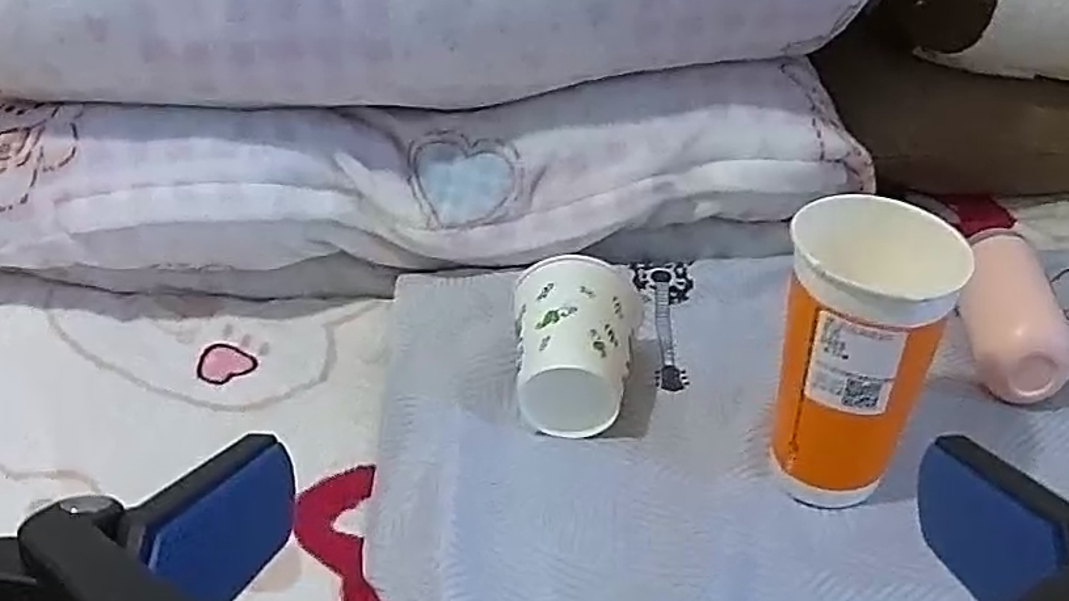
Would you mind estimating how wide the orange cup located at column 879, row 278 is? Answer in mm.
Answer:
Somewhere near 67mm.
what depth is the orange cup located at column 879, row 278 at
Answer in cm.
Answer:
I'd estimate 42.4cm.
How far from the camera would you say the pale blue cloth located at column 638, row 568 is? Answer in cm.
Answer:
Estimated at 42.7cm.
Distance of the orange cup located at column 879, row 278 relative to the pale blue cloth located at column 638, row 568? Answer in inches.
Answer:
The distance is about 6.7in.
